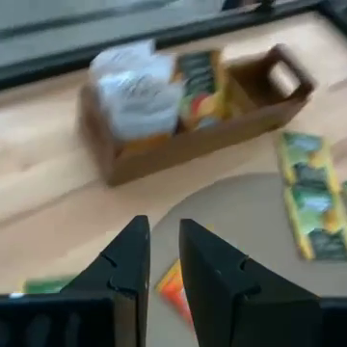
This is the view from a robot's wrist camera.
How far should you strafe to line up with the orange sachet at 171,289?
Right: 0.6 inches.
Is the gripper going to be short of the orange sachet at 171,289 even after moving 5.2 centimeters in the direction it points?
Yep.
